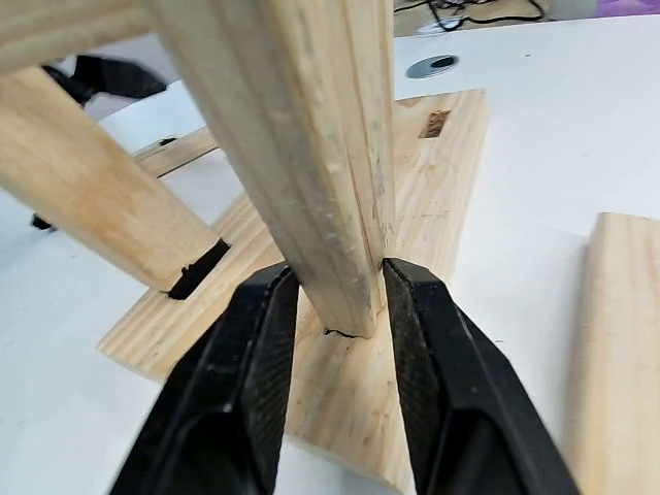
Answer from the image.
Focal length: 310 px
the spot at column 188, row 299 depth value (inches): 6.3
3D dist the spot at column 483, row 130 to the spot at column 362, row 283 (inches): 7.2
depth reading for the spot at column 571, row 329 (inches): 4.7
